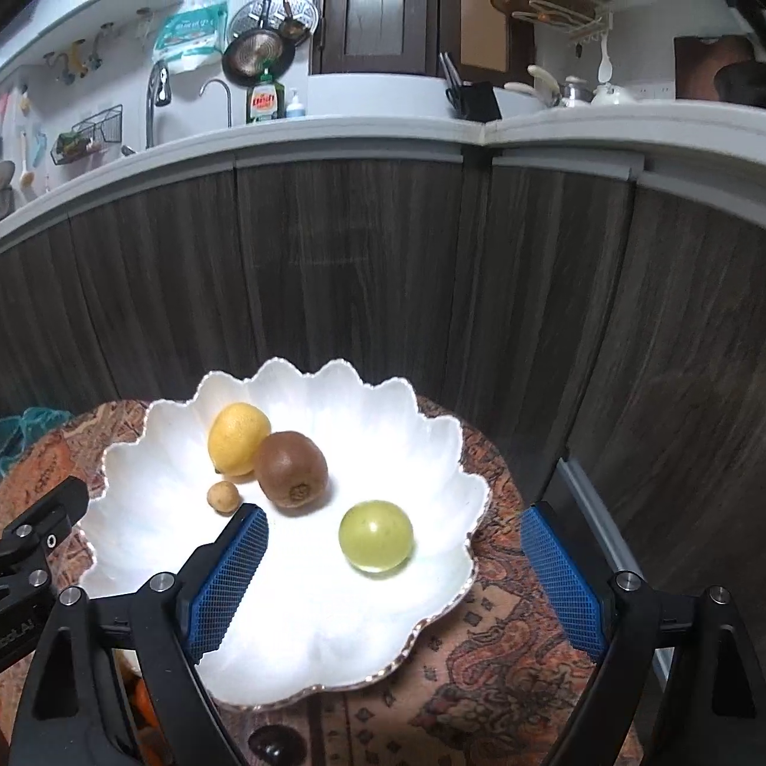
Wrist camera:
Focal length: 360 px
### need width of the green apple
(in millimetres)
47 millimetres

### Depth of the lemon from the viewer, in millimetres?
268 millimetres

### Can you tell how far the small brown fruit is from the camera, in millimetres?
250 millimetres

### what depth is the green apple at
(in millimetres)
212 millimetres

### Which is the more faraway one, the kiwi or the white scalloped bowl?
the kiwi

